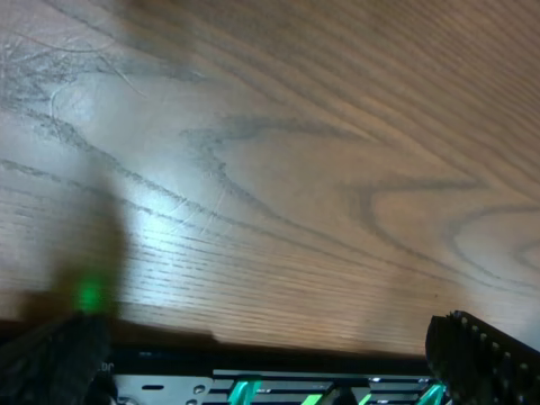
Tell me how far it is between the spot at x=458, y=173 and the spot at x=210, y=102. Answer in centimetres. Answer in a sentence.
A straight line from the spot at x=458, y=173 to the spot at x=210, y=102 would be 18.0 centimetres long.

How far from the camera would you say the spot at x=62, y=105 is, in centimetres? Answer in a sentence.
In this image, the depth of the spot at x=62, y=105 is roughly 16.9 centimetres.

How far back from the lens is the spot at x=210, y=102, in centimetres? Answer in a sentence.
The range from the camera to the spot at x=210, y=102 is 18.6 centimetres.

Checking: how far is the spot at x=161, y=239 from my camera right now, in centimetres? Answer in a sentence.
The depth of the spot at x=161, y=239 is 22.5 centimetres.

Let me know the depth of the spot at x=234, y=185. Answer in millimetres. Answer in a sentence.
The distance from the camera to the spot at x=234, y=185 is 216 millimetres.

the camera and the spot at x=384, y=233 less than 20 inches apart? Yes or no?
yes

